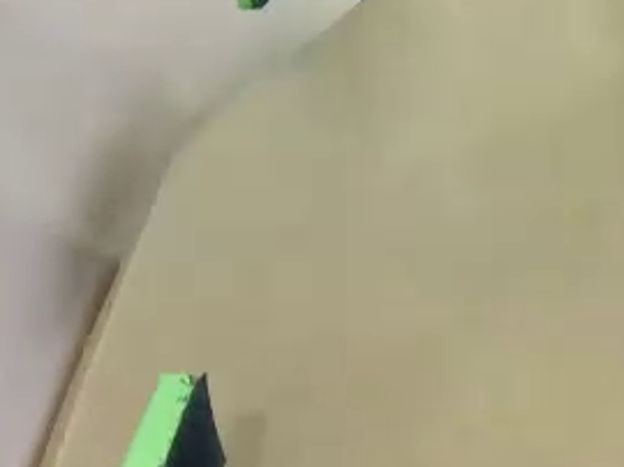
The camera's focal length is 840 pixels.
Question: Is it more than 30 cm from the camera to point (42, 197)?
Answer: yes

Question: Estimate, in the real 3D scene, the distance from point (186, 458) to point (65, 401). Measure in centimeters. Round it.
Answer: 21 cm

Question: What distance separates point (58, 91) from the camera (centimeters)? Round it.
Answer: 45 cm

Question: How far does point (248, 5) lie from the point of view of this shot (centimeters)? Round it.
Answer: 29 cm

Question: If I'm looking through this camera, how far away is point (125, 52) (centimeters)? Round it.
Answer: 51 cm

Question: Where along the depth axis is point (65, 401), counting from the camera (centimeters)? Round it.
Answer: 32 cm

